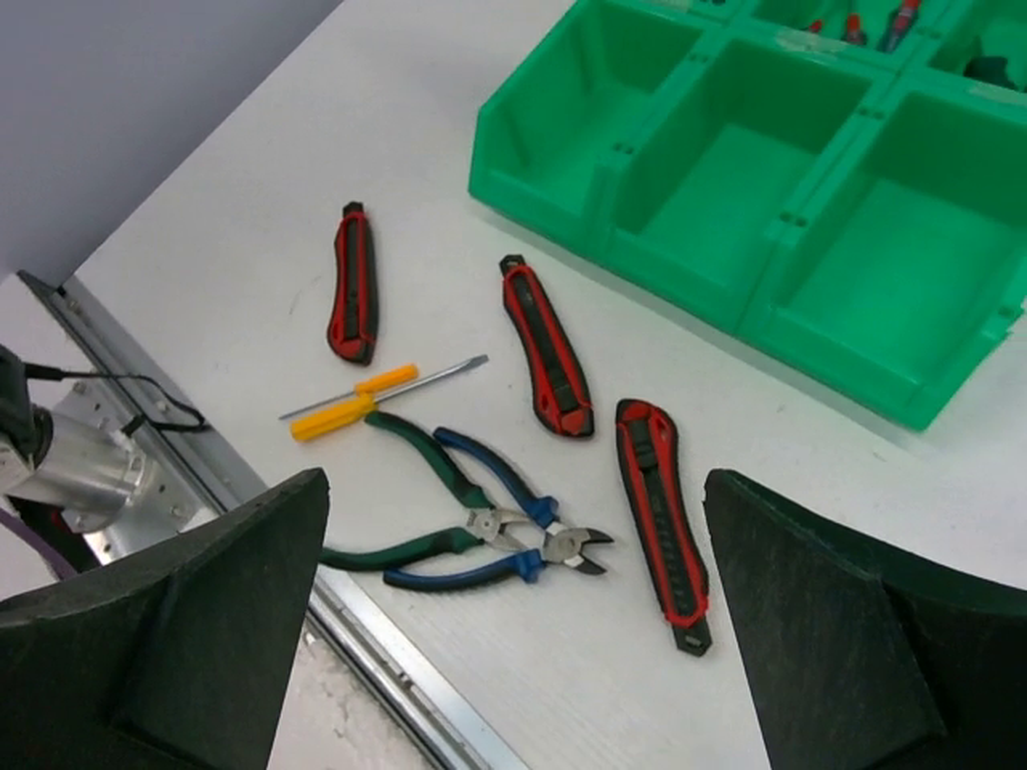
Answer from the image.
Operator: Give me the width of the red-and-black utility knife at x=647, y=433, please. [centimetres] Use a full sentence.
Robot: To grasp the red-and-black utility knife at x=647, y=433, the gripper must open about 2.9 centimetres.
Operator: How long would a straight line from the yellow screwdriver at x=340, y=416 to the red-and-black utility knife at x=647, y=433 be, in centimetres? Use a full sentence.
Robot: The vector from the yellow screwdriver at x=340, y=416 to the red-and-black utility knife at x=647, y=433 has a length of 22.5 centimetres.
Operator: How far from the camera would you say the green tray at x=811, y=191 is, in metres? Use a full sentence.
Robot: The green tray at x=811, y=191 appears at a camera distance of 0.366 metres.
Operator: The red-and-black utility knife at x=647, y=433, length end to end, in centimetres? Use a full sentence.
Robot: The estimate for the length of the red-and-black utility knife at x=647, y=433 is 15.3 centimetres.
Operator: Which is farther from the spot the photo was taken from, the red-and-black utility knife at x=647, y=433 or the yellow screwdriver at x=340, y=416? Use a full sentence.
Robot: Of the red-and-black utility knife at x=647, y=433 and the yellow screwdriver at x=340, y=416, the more distant from the viewpoint is the yellow screwdriver.
